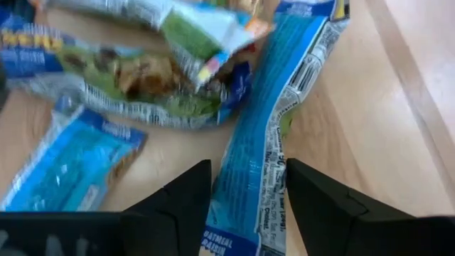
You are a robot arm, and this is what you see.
sideways alignment to the blue bar at pixel (248, 177)	0.2cm left
the blue bar at pixel (248, 177) depth (from camera)	9.2cm
